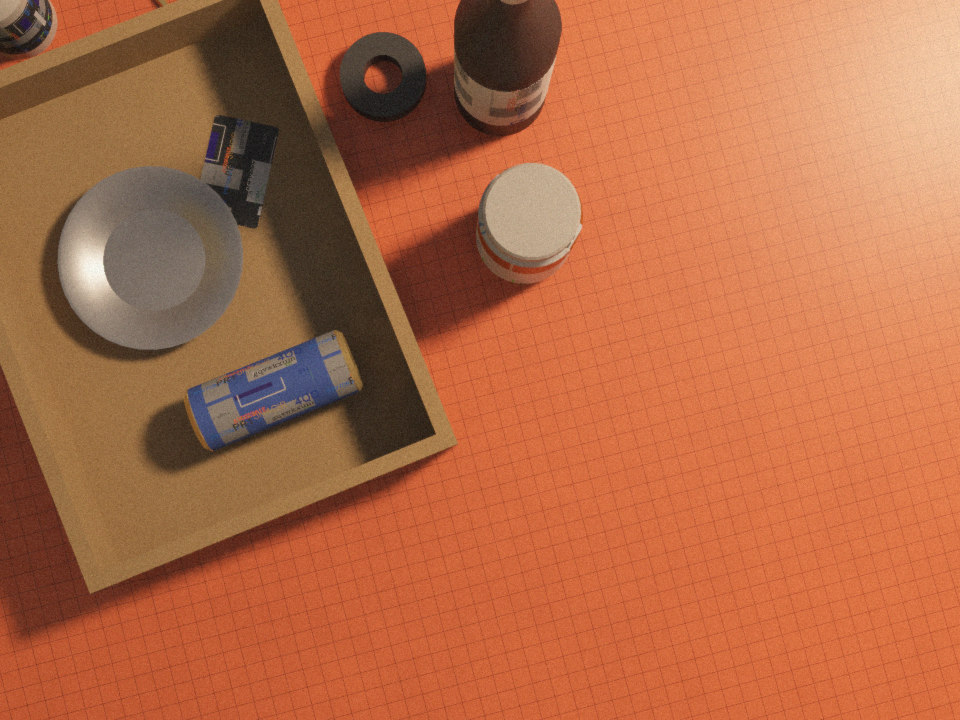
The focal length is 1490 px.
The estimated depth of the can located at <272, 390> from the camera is 115 cm.
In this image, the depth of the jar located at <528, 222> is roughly 109 cm.
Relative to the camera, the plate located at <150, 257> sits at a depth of 121 cm.
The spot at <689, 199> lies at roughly 123 cm from the camera.
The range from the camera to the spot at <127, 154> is 122 cm.
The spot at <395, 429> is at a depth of 121 cm.
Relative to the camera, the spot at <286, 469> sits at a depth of 120 cm.
